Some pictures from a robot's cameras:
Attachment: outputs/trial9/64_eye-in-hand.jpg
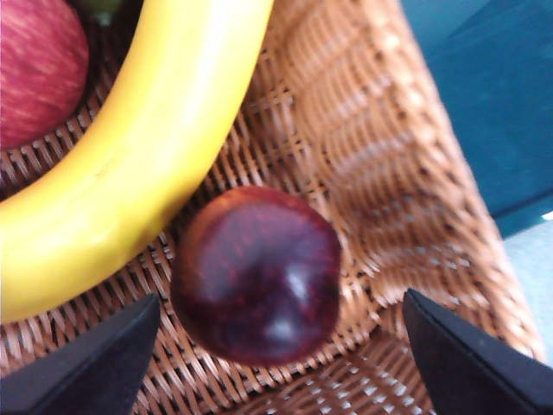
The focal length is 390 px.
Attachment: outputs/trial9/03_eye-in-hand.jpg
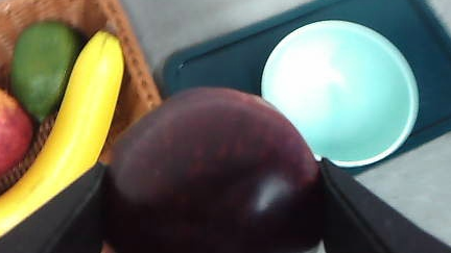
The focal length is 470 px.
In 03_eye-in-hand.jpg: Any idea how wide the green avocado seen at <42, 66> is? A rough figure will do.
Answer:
47 mm
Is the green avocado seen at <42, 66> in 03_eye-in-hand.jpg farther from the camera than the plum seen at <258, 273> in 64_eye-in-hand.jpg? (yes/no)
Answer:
yes
